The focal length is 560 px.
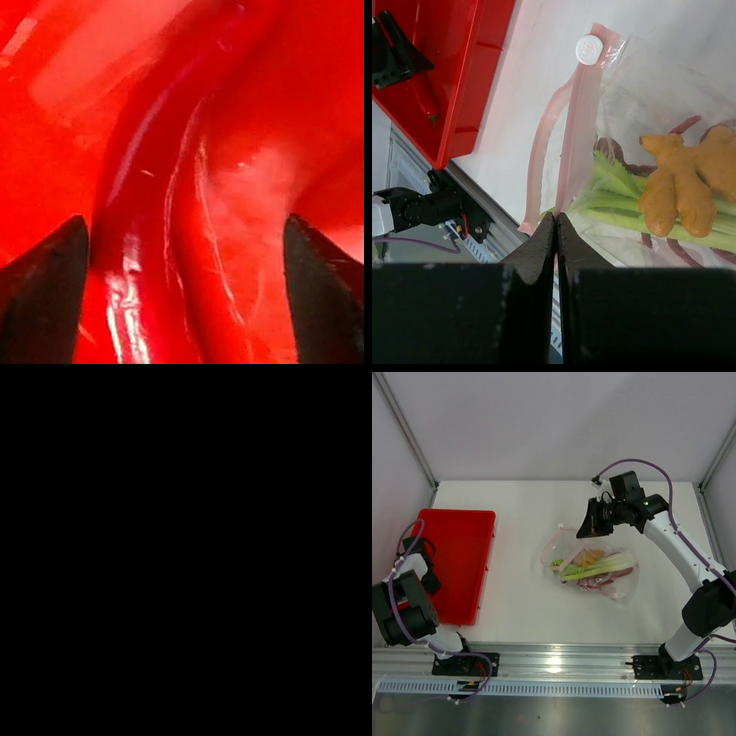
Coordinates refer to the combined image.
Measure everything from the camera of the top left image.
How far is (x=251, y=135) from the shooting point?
142 mm

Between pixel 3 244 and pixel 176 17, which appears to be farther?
pixel 3 244

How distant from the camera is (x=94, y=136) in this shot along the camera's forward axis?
16.0cm

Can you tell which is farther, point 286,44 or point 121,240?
point 121,240

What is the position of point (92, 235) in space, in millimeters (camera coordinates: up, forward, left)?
(-14, 157, 25)

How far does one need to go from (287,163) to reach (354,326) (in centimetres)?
6.3

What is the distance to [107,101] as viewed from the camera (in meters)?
0.152

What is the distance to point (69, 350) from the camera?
5.02 inches

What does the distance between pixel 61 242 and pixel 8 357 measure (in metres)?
0.040

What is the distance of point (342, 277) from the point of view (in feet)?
0.331

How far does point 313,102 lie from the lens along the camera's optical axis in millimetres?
132

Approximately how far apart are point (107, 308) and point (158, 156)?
1.82 inches

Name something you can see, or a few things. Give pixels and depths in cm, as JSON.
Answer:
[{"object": "red chili", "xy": [158, 287], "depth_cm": 15.8}]

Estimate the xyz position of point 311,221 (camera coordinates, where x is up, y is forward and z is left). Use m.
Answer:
(-0.010, 0.149, -0.034)

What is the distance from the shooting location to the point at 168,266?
0.520 feet

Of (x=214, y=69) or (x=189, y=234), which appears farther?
(x=189, y=234)

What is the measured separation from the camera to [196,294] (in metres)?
0.175
